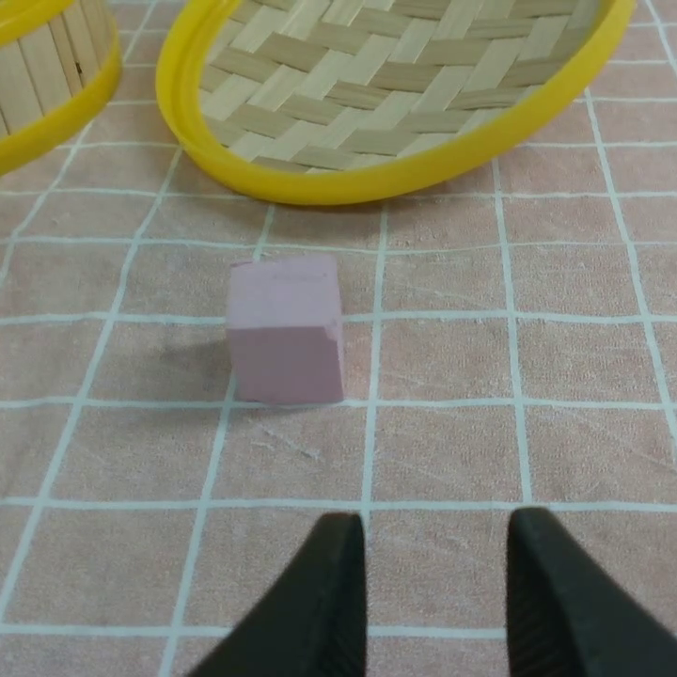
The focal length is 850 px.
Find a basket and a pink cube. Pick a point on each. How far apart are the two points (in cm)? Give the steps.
Basket: pixel (341, 100), depth ~ 40.4 cm
Pink cube: pixel (283, 294), depth ~ 26.9 cm
Offset across the image ~ 10.2 cm
Depth offset = 40.4 - 26.9 = 13.5 cm
Distance = sqrt(offset across the image**2 + depth offset**2) = sqrt(10.2**2 + 13.5**2) = 16.9 cm
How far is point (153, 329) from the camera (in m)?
0.312
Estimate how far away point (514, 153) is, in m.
0.389
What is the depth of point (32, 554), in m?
0.246
